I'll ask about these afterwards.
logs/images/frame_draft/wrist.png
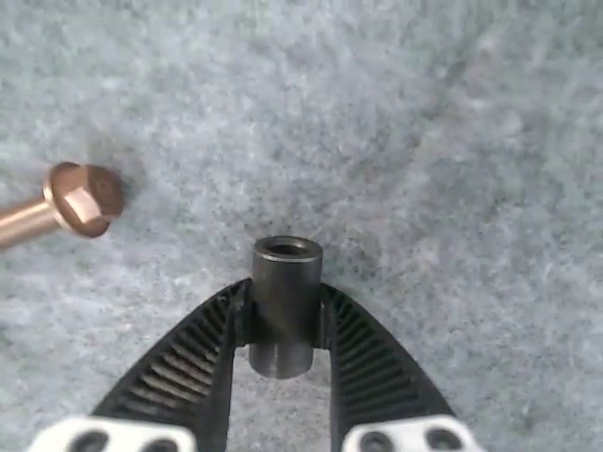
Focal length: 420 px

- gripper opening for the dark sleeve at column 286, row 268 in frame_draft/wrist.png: 1.8 cm
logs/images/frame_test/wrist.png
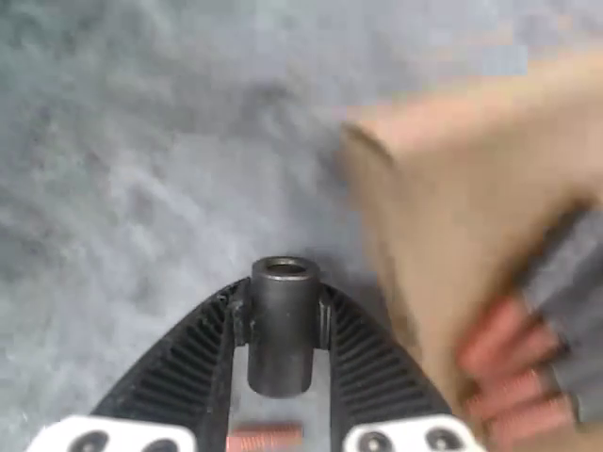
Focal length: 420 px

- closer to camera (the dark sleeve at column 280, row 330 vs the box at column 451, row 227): the dark sleeve
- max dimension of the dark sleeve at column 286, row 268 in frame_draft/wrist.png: 3.9 cm
